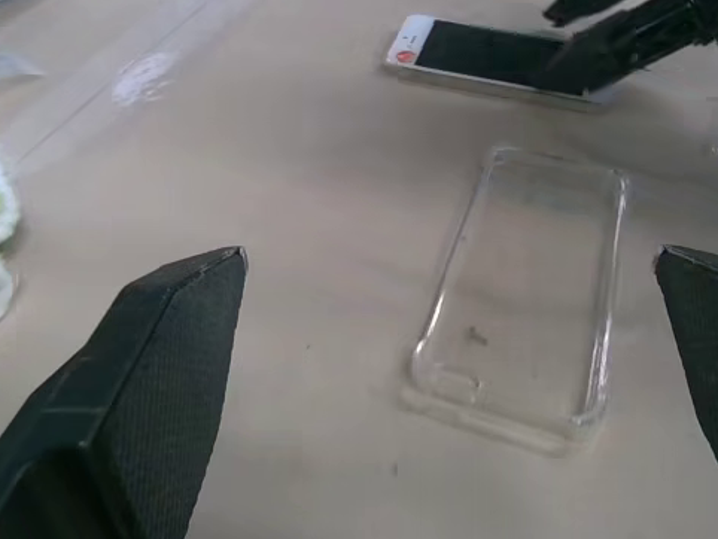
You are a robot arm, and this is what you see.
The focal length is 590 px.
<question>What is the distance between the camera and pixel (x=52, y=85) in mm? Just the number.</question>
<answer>294</answer>
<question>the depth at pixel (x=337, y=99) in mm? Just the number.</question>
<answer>290</answer>
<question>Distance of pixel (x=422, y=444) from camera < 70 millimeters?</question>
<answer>No</answer>
